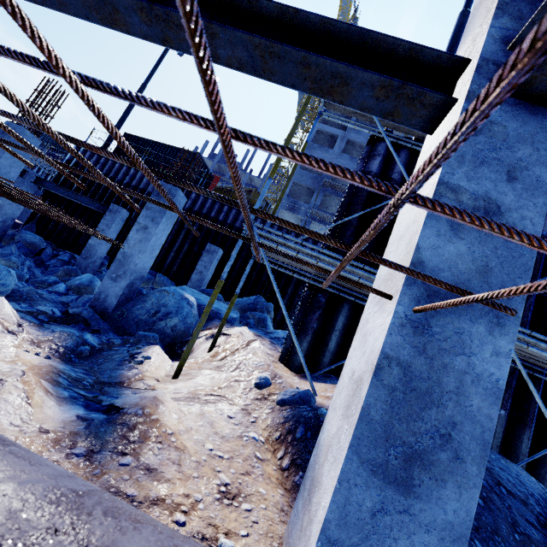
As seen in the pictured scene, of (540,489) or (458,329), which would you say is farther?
(540,489)

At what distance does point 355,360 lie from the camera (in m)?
1.73

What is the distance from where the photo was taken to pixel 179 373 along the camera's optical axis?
4.07m

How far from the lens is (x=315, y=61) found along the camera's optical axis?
200 cm

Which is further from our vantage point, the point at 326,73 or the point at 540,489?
the point at 540,489

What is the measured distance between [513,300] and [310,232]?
117cm

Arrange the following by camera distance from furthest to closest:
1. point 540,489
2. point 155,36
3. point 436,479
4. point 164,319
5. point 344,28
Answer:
1. point 164,319
2. point 540,489
3. point 155,36
4. point 344,28
5. point 436,479

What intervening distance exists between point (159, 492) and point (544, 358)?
6.22 m

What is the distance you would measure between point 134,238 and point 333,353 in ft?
18.1

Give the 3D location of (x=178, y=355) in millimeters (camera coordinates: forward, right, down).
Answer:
(5812, -2025, 1735)

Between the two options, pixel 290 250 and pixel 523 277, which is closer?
pixel 523 277

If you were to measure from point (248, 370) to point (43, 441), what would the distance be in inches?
105

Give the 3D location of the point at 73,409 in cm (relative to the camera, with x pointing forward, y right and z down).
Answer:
(229, -167, 114)

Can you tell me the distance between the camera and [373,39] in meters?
2.04

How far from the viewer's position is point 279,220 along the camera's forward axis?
116 cm

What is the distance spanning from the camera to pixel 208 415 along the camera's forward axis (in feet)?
9.27

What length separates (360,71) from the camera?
76.0 inches

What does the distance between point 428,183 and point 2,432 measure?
308 centimetres

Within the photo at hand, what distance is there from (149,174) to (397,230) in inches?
66.5

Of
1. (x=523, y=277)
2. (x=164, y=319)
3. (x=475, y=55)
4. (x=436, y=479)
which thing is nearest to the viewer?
(x=436, y=479)

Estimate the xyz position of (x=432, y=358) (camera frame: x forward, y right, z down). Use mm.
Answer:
(1373, 796, 427)

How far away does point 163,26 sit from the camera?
88.4 inches

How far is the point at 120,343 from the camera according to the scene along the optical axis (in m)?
5.46
